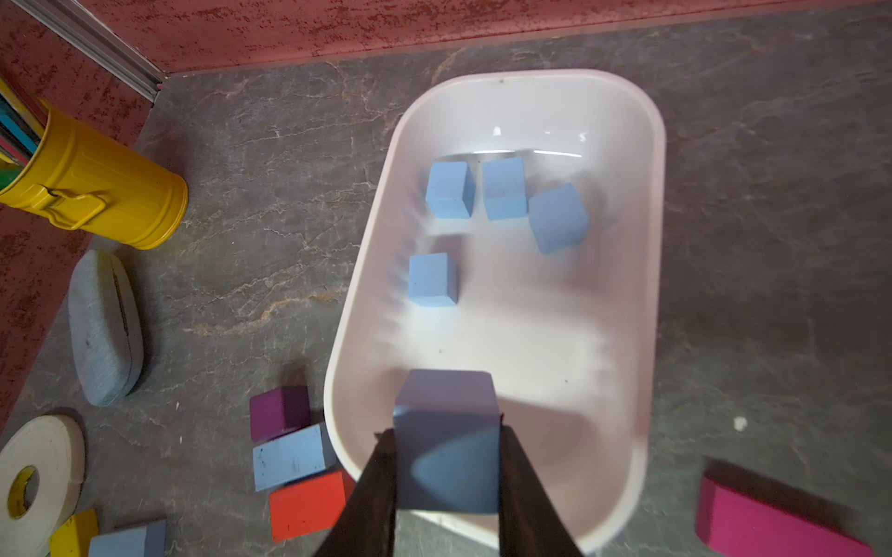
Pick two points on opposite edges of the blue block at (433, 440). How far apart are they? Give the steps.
Real size ≈ 2.8 cm
Opposite edges: (395, 440), (498, 442)
Size in pixels = √((498 − 395)² + (442 − 440)²) = 103 px
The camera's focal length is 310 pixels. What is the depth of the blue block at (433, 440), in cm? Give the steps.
Depth = focal length × real size ÷ size in pixels = 310 × 2.8 ÷ 103 = 8.4 cm
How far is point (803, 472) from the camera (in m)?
0.165
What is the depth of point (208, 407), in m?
0.278
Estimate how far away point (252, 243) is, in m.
0.316
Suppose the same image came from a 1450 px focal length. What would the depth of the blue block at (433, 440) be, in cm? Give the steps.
Depth = focal length × real size ÷ size in pixels = 1450 × 2.8 ÷ 103 = 39.4 cm
